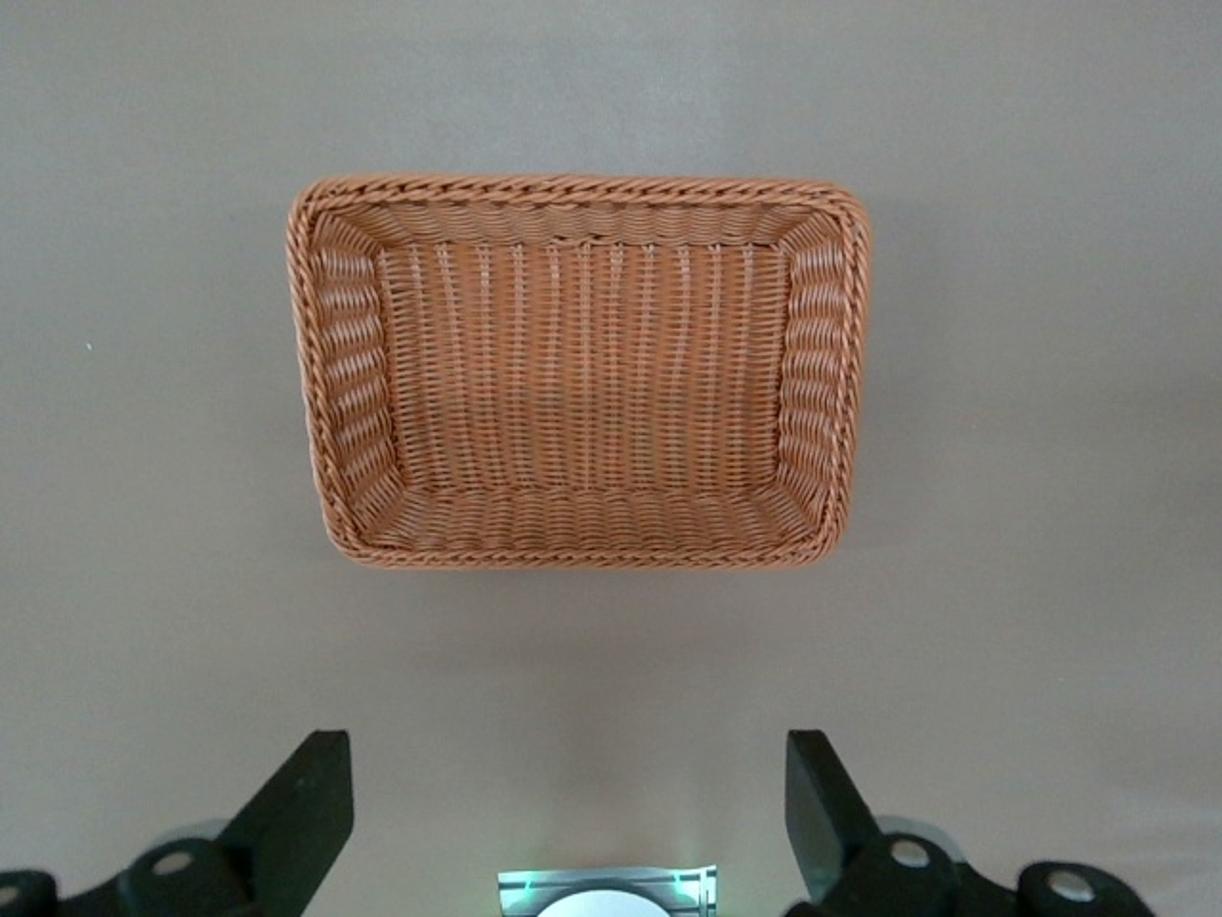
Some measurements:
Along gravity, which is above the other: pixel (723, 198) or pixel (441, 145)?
pixel (723, 198)

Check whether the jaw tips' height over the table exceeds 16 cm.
yes

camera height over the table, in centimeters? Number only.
51.3

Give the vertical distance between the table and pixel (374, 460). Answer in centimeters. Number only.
2.5

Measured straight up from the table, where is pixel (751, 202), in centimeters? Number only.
6.0

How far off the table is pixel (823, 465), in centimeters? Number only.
5.2

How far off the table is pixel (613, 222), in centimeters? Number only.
3.5

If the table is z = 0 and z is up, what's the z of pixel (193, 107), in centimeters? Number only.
0.0

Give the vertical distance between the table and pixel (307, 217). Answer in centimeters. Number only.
6.4

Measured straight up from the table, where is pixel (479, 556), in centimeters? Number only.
6.2

